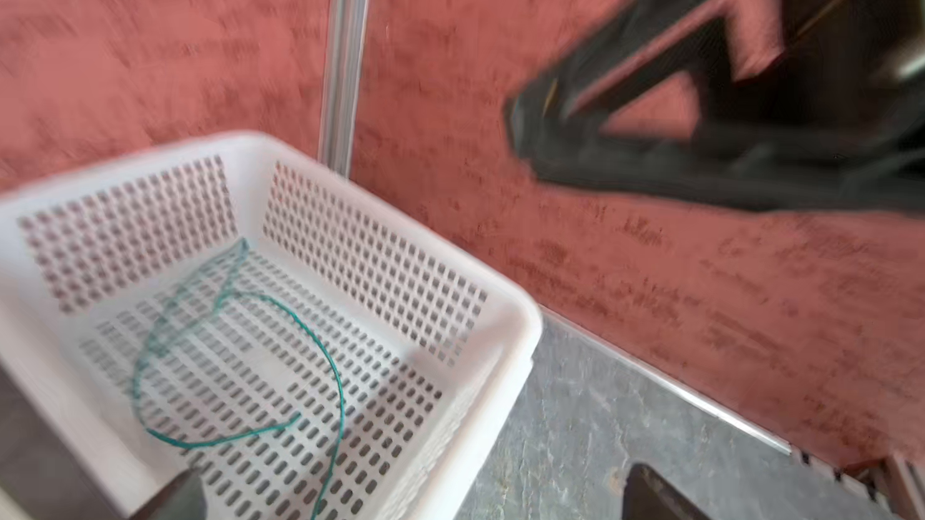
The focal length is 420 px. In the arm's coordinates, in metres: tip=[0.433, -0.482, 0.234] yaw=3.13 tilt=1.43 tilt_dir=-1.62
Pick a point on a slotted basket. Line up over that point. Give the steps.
Slotted basket: pixel (62, 264)
Spot straight below the gripper: below the picture
Offset right in the picture ≈ -0.243 m
Offset up in the picture ≈ 0.210 m
Picture right, in the arm's axes = (cos(yaw), sin(yaw)) = (cos(3.13), sin(3.13)) = (-1.000, 0.012)
Picture up, in the arm's axes = (-sin(yaw), cos(yaw)) = (-0.012, -1.000)
Move = offset right × picture right + offset up × picture up = -0.243 × (-1.000, 0.012) + 0.210 × (-0.012, -1.000) = (0.240, -0.213) m
New position = tip + move = (0.433, -0.482) + (0.240, -0.213) = (0.673, -0.695) m
Length of the move = √(0.240² + (-0.213)²) = 0.321 m
Already lined up (within 0.02 m)? 0.321 ≥ 0.02, so no
